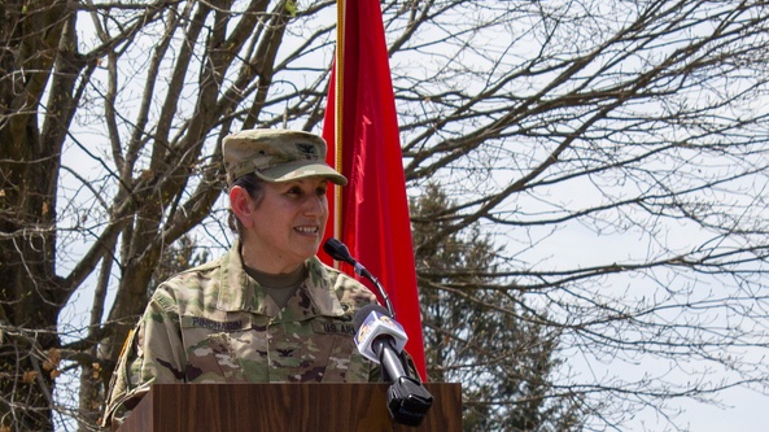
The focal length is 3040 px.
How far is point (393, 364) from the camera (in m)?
5.457
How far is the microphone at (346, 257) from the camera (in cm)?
692.2
